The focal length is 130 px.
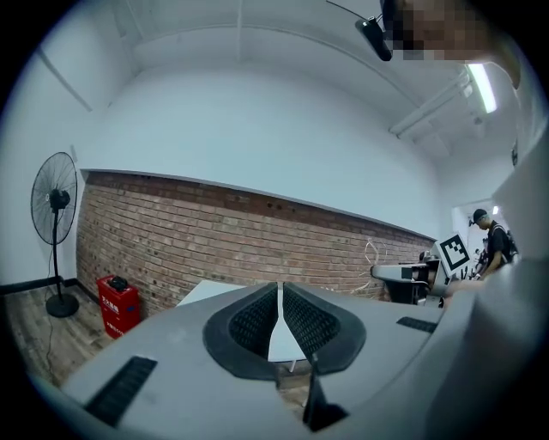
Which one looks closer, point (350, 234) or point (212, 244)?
point (212, 244)

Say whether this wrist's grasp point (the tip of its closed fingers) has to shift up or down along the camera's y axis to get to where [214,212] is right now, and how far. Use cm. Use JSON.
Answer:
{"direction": "up", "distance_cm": 10.2}

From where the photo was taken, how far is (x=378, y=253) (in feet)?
3.709

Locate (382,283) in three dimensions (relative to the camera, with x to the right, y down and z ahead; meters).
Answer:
(1.165, 0.704, 1.107)

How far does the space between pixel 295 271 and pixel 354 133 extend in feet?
4.735

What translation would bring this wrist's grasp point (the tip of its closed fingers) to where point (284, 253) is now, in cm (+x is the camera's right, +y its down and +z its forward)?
(5.1, 20.0, 84.0)

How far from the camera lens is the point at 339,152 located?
988 mm

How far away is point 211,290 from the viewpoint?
689 mm

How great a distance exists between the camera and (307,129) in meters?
0.951

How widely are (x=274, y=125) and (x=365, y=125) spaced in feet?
3.749

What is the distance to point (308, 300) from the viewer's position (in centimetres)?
7.5

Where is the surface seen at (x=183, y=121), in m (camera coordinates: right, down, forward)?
(-0.756, -0.793, 0.764)

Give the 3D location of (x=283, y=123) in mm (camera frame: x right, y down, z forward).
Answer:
(58, -784, 915)

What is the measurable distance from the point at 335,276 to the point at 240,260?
80.1 cm

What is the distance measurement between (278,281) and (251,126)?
1.196m

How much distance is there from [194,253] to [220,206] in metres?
0.390

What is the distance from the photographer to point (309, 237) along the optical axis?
1001 millimetres

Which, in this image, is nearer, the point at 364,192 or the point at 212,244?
the point at 212,244

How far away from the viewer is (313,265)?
98.1cm

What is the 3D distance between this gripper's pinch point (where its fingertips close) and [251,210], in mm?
860

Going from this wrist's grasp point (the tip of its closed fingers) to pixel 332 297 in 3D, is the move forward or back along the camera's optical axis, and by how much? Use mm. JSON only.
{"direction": "back", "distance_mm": 36}

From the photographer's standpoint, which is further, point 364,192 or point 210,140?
point 364,192

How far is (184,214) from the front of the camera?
2.761 feet

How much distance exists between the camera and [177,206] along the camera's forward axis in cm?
83.6

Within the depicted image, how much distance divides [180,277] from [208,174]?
773 millimetres
